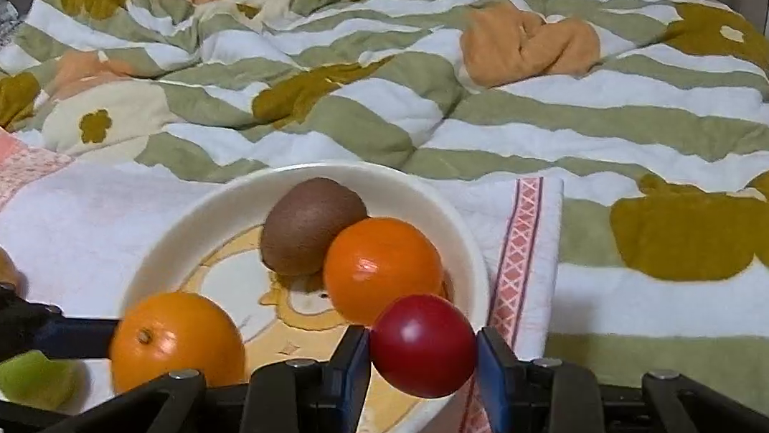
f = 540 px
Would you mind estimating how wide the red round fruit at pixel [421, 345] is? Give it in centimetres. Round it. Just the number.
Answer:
3
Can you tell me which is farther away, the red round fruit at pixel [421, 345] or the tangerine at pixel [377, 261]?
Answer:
tangerine
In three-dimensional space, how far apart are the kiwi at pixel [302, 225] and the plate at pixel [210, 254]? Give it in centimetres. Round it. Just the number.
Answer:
8
